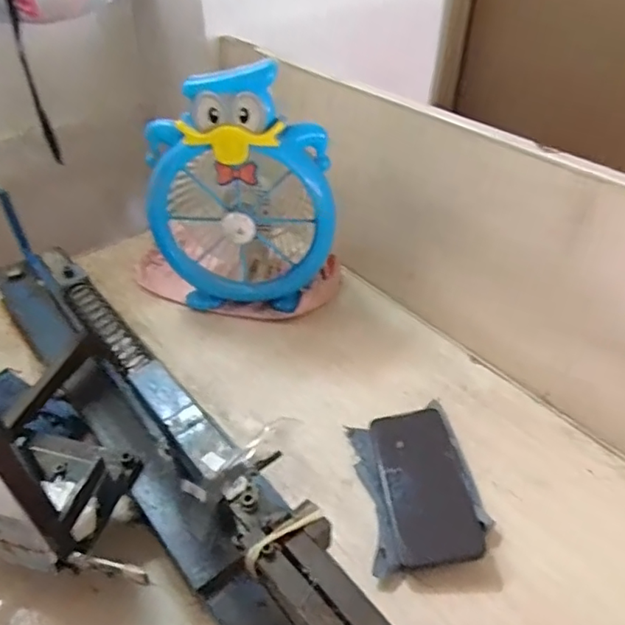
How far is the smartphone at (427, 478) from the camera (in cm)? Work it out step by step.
Edges: (410, 412), (445, 564)
Actual size parallel to the image plane ≈ 15.1 cm
Size in the image = √((445 − 410)² + (564 − 412)²) = 156 px
Focal length ≈ 550 px
Distance from the camera = focal length × actual size / size in the image = 550 × 15.1 / 156 = 53.2 cm
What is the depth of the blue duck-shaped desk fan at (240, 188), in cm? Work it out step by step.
Edges: (257, 61), (259, 318)
Actual size parallel to the image plane ≈ 32.3 cm
Size in the image = √((259 − 257)² + (318 − 61)²) = 257 px
Distance from the camera = focal length × actual size / size in the image = 550 × 32.3 / 257 = 69.1 cm
